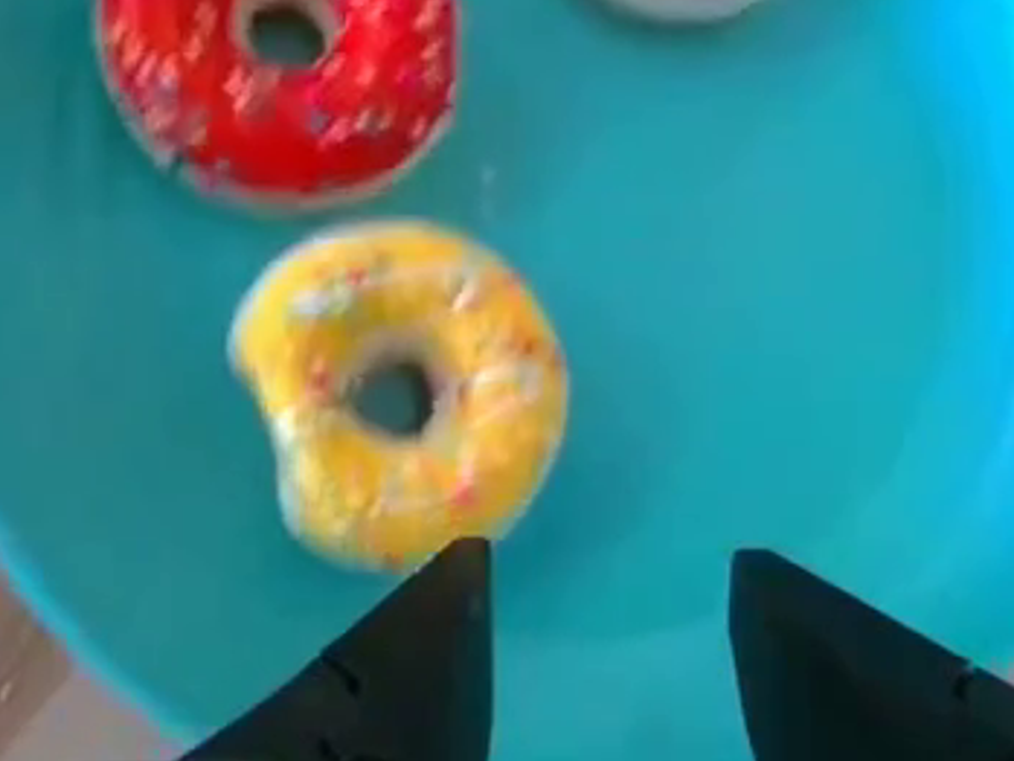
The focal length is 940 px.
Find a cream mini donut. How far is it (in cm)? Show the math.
Location: (387, 294)
Edge pixels: (271, 432), (554, 336)
Span in the image = √((554 − 271)² + (432 − 336)²) = 299 px
True span ≈ 3.9 cm
Distance = focal length × true span / span in the image = 940 × 3.9 / 299 = 12.3 cm
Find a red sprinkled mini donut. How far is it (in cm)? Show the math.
Location: (289, 135)
Edge pixels: (100, 49), (454, 49)
Span in the image = 454 − 100 = 354 px
True span ≈ 4.6 cm
Distance = focal length × true span / span in the image = 940 × 4.6 / 354 = 12.2 cm
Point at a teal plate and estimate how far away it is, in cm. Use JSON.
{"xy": [817, 198], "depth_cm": 15.9}
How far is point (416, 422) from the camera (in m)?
0.130
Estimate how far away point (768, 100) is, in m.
0.158
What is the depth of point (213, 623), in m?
0.123
